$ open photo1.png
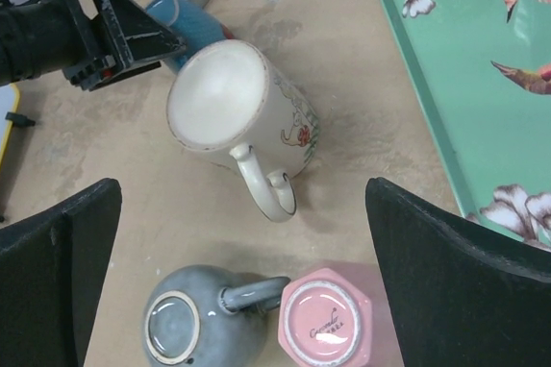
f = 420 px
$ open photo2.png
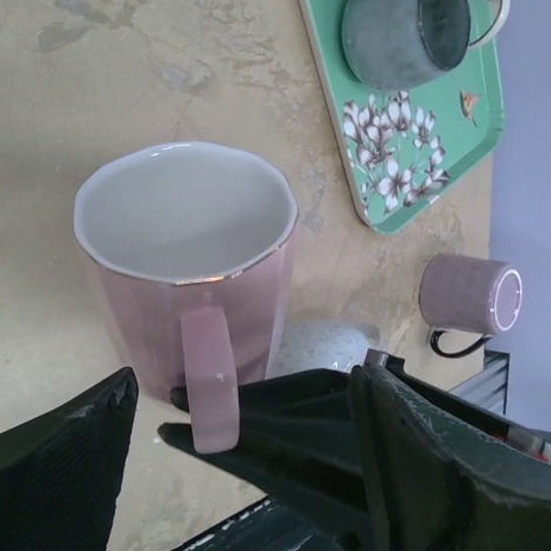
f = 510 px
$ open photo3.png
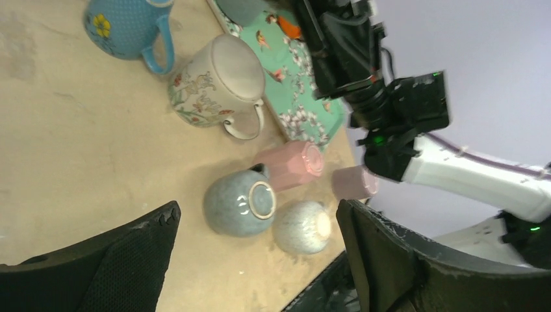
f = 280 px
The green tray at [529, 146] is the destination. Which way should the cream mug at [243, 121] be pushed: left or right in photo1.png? right
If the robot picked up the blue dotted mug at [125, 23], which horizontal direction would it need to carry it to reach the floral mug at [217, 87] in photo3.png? right
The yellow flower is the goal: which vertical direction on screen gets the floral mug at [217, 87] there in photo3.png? up
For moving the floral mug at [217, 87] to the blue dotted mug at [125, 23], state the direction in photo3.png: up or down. up
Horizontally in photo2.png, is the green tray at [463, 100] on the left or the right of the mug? right
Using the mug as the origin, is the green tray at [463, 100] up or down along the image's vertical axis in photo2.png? up
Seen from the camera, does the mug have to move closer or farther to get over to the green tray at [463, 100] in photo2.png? farther
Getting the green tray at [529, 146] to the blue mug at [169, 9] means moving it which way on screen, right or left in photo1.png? left
